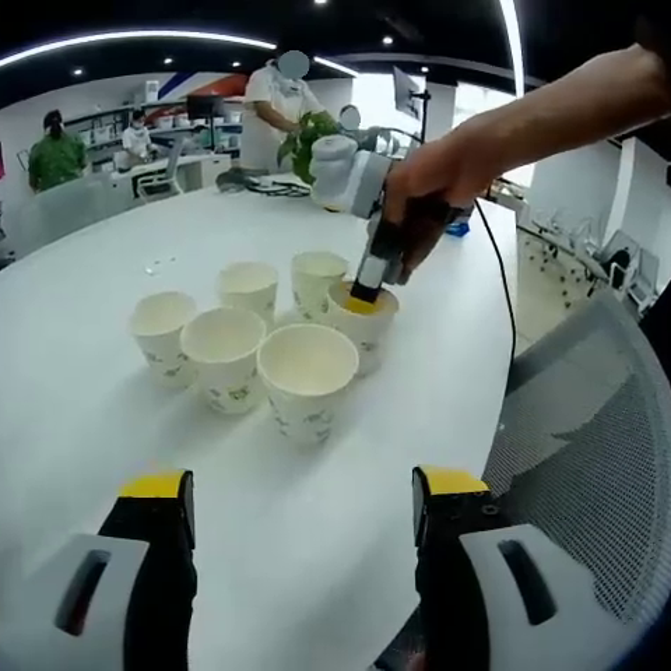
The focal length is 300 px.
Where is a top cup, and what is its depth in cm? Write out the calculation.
Location: (246, 285)
Edges: (218, 289), (275, 295)
Apparent size = sqrt((275 - 218)^2 + (295 - 289)^2) = 57 px
True size ≈ 6.2 cm
Depth = focal length * true size / apparent size = 300 * 6.2 / 57 = 32.6 cm
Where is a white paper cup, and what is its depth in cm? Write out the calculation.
Location: (306, 359)
Edges: (257, 362), (341, 397)
Apparent size = sqrt((341 - 257)^2 + (397 - 362)^2) = 91 px
True size ≈ 6.8 cm
Depth = focal length * true size / apparent size = 300 * 6.8 / 91 = 22.4 cm
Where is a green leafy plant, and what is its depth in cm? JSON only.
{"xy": [315, 125], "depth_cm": 69.8}
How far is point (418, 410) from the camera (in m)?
0.285
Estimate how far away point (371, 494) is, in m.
0.216
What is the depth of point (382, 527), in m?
0.191
